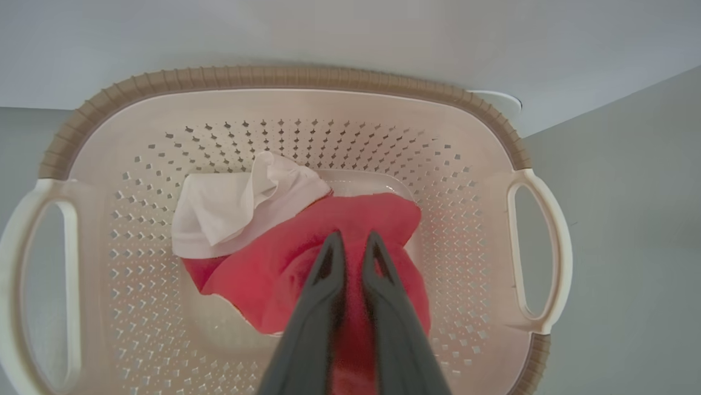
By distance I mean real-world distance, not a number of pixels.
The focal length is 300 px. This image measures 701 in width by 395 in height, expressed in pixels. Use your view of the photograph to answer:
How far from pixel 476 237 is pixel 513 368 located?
3.17 inches

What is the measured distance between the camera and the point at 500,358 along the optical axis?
0.165 metres

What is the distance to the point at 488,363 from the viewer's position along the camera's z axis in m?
0.169

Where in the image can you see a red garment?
(365,217)

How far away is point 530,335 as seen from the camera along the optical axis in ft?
0.509

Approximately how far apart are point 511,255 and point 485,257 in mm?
19

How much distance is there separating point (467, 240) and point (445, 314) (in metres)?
0.058

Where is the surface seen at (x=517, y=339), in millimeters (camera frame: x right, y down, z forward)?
(97, 82, 162)

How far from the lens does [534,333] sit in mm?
153

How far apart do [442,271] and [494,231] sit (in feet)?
0.182

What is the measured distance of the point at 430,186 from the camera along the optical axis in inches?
9.16

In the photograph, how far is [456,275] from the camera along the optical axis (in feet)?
0.688

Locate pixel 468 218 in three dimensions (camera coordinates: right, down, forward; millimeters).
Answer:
(83, 15, 204)

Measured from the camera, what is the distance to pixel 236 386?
8.13 inches

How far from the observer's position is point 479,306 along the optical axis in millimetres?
190
